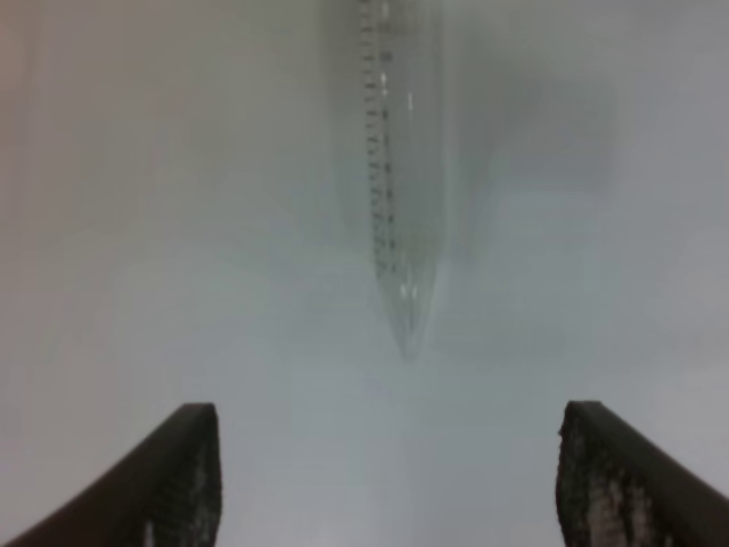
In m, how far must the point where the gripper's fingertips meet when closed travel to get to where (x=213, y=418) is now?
0.03

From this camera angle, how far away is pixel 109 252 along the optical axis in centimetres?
19.8

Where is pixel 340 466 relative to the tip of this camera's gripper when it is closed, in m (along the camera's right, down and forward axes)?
(-0.011, 0.028, 0.089)

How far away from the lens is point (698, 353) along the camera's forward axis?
191mm

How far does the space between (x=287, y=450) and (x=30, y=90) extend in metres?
0.12

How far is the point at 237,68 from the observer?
0.18m

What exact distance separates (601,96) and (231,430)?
14.0cm

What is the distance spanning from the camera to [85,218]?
0.20 metres

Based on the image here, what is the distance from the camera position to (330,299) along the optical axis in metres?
0.20

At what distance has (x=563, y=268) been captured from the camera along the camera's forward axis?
0.19 meters

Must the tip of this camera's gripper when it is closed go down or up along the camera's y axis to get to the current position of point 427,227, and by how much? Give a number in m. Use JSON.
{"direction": "up", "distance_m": 0.043}

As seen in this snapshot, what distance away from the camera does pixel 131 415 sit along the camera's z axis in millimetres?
211

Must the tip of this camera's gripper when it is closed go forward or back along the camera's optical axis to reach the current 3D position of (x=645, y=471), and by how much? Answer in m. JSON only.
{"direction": "back", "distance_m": 0.028}

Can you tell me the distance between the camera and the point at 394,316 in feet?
0.64

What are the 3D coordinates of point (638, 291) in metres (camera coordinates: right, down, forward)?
(0.073, 0.004, 0.187)

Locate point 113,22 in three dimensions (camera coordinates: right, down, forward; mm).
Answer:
(-66, -65, 181)

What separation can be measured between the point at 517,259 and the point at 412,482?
7.5 cm

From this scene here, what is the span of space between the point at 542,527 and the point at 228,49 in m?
0.16

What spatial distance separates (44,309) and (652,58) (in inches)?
7.03

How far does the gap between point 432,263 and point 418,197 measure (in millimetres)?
19

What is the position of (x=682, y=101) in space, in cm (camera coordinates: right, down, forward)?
(7.9, -4.3, 17.4)

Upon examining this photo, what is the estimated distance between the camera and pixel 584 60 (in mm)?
174
